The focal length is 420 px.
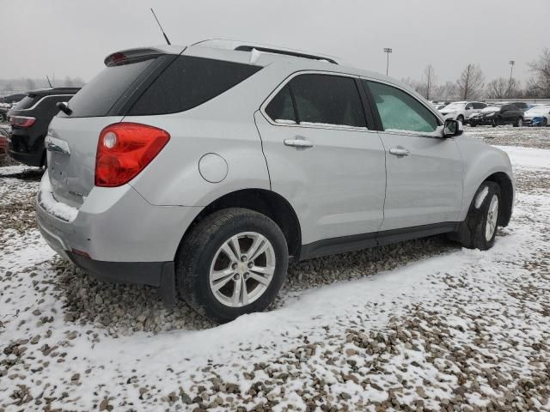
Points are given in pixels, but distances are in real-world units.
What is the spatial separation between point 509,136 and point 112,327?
70.7ft

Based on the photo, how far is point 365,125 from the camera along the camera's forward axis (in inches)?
130

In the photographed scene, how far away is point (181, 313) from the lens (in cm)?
287

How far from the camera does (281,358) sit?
237 centimetres

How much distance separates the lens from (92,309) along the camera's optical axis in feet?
9.39

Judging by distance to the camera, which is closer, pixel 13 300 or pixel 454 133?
pixel 13 300

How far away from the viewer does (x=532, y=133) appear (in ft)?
72.4

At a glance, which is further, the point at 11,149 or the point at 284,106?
the point at 11,149

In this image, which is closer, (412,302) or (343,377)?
(343,377)

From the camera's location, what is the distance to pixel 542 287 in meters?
3.46

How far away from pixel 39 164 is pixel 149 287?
17.2ft

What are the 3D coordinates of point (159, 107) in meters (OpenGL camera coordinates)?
(-0.67, 0.57, -2.40)

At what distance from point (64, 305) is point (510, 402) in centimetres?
278

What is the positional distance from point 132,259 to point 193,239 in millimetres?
354

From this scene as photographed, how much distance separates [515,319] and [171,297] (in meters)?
2.35

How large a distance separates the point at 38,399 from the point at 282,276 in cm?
151

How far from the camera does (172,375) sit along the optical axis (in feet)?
7.24

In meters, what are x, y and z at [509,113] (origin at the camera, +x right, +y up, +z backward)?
(15.59, 6.15, -27.75)

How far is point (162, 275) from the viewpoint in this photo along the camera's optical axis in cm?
241

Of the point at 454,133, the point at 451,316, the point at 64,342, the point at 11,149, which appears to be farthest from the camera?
the point at 11,149

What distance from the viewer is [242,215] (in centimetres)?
257

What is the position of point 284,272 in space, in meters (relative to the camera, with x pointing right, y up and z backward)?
(0.07, -0.45, -2.83)

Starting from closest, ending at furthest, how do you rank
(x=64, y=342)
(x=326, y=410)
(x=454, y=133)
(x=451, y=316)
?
(x=326, y=410) < (x=64, y=342) < (x=451, y=316) < (x=454, y=133)
